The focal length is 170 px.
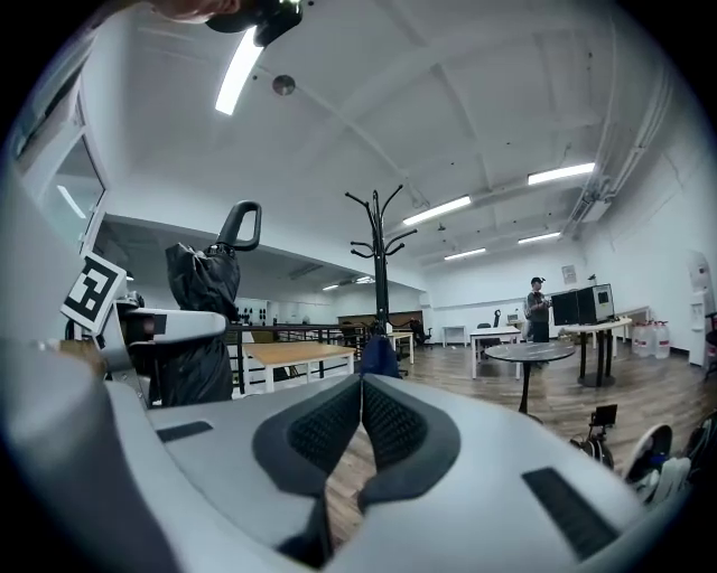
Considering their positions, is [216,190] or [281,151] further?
[281,151]

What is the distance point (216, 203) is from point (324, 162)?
73.42 inches

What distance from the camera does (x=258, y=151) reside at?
6.474 ft

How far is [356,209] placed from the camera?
370.4cm

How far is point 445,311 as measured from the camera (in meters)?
5.728

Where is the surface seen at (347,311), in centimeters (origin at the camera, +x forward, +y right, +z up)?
(603.3, -49.5, -84.5)

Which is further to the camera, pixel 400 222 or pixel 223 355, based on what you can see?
pixel 400 222

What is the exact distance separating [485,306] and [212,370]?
6.522 metres

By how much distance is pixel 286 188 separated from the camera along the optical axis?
8.871 ft

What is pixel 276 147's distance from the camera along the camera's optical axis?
2.054m

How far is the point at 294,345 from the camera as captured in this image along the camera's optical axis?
2161mm

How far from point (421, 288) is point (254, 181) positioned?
5.579m

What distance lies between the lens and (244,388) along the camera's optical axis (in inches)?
71.73

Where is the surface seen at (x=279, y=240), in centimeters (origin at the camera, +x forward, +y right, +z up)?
(245.4, -129.1, 76.1)

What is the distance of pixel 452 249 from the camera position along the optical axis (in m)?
5.253

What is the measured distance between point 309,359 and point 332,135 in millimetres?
3110

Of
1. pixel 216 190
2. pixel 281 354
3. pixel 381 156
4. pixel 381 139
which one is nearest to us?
pixel 281 354

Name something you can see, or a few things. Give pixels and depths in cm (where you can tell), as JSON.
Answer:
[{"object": "umbrella", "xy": [202, 292]}, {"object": "coat rack", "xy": [381, 263], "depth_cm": 77.8}]
